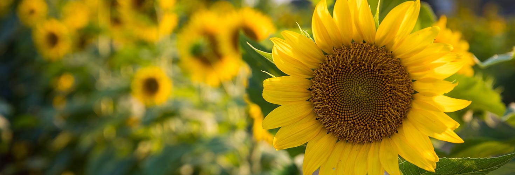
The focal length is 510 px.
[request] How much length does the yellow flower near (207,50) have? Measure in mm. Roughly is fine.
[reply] 170
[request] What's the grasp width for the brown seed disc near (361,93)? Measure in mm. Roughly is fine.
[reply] 91
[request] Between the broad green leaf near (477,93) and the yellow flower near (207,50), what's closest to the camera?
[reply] broad green leaf
